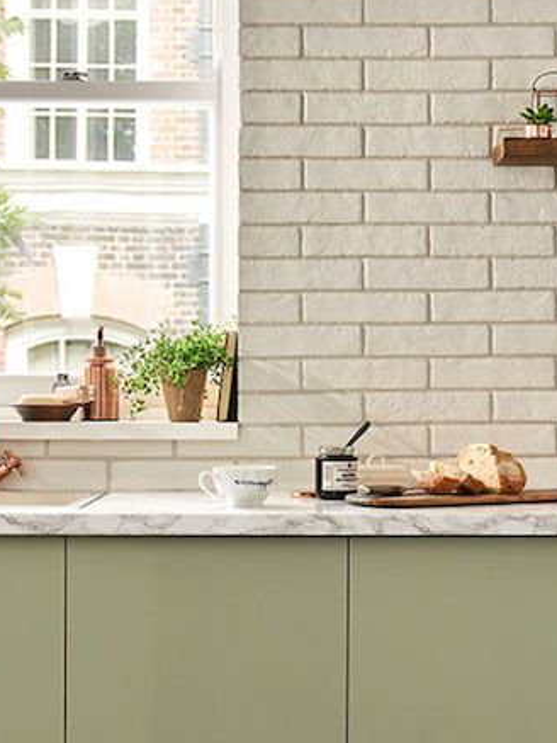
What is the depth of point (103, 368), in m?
3.271
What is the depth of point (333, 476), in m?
2.916
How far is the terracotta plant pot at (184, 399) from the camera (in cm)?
323.8
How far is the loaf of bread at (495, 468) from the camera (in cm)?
289.8
